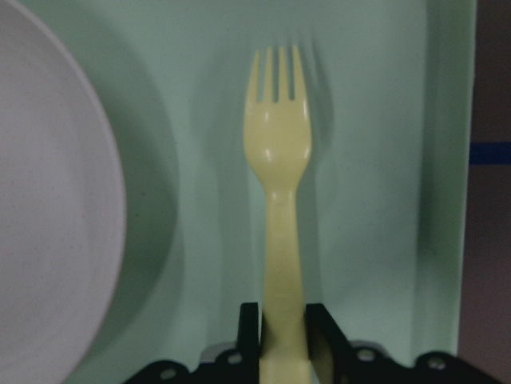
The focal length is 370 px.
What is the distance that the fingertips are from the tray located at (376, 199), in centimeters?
Approx. 6.9 cm.
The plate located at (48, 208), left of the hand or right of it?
Left.
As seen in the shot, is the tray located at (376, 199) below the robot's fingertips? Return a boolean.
False.
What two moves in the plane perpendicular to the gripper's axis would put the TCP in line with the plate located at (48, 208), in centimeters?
Left: 10.8 cm, up: 5.0 cm.
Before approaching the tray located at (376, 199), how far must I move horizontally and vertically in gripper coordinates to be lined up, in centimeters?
Right: 4.1 cm, up: 5.4 cm.
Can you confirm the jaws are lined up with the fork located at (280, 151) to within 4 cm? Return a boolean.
False
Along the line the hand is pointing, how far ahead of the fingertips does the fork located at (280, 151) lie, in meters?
Approx. 0.006 m.
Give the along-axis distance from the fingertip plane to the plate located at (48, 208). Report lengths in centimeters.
Approx. 1.4 cm.
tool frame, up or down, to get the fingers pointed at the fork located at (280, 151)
Up.
